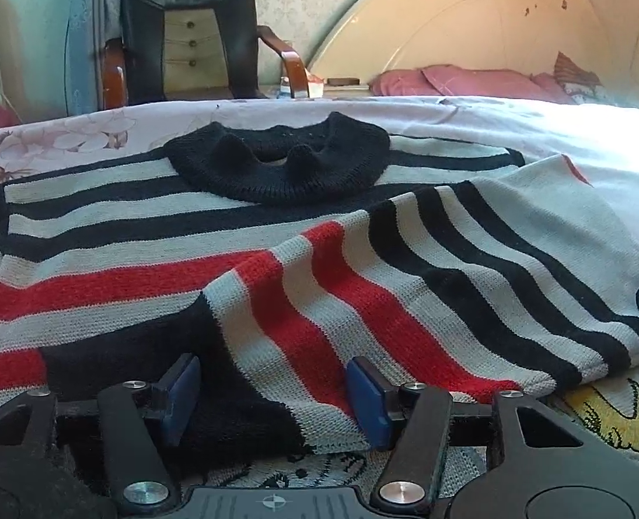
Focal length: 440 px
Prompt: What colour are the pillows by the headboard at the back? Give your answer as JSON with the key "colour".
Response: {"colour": "pink"}

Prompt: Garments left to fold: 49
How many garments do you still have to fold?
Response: 49 garments

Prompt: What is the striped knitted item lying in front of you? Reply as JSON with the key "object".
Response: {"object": "sweater"}

Prompt: Tell me which of the black collar located at (x=279, y=163) and the cream headboard located at (x=479, y=23) is more distant from the lens.
Response: Of the black collar located at (x=279, y=163) and the cream headboard located at (x=479, y=23), the one with the larger depth is the cream headboard.

Prompt: What is the distance between the camera and the small knitted sweater located at (x=133, y=238)?
Response: Relative to the camera, the small knitted sweater located at (x=133, y=238) sits at a depth of 21.2 cm.

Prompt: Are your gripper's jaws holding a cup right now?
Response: No, there is no cup in the gripper's jaws.

Prompt: Between the black armchair located at (x=186, y=33) and the black collar located at (x=279, y=163), how far is it?
Response: Going straight from the black collar located at (x=279, y=163) to the black armchair located at (x=186, y=33) covers 121.4 cm.

